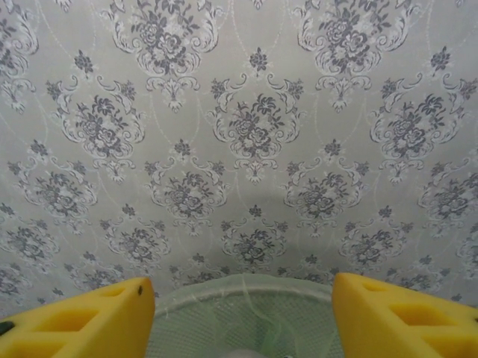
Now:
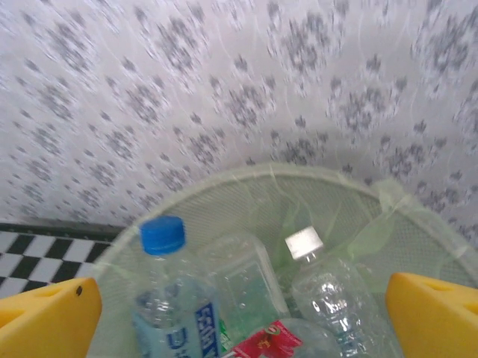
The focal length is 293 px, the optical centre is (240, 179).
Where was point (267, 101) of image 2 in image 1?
[214, 189]
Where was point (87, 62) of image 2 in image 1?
out of view
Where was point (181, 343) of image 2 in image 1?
out of view
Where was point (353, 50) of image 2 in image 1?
[310, 133]
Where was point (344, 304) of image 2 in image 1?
out of view
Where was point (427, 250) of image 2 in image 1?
out of view
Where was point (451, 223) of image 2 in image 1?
hidden
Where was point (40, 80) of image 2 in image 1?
out of view
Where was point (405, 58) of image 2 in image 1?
[366, 142]
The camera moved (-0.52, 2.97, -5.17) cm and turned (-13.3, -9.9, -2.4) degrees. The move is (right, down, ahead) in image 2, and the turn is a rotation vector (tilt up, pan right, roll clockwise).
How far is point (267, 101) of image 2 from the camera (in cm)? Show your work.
Same point in image 1: (214, 189)
Lens distortion: small
Without the rotation = (214, 189) rotated by (13.3, 9.9, 2.4) degrees = (266, 120)
Disparity in y = 120 − 101 = 19 px
Pixels from centre = 120 − 179 = -59 px
Depth = (focal length × move down − pixels from centre × move ahead) / disparity = (293 × 2.97 − (-59) × (-5.17)) / 19 = (870.21 − 305.03) / 19 = 565.18 / 19 = 29.7 cm
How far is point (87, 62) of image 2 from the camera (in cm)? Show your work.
Same point in image 1: out of view, so can't triangulate
Depth ≈ 29.9 cm
